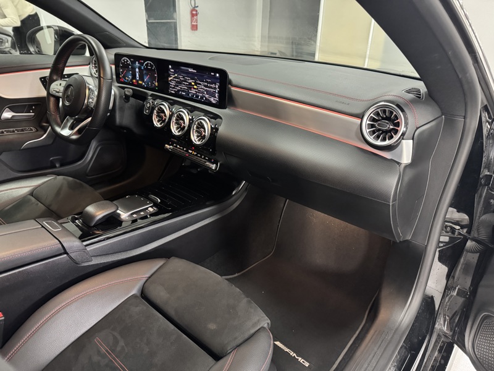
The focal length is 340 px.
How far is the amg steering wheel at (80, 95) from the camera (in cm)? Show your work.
Opposite edges: (79, 33), (79, 144)
Physical span ~ 37.1 cm
Span in the image = 144 - 33 = 111 px
Depth = focal length * physical span / span in the image = 340 * 37.1 / 111 = 113.6 cm
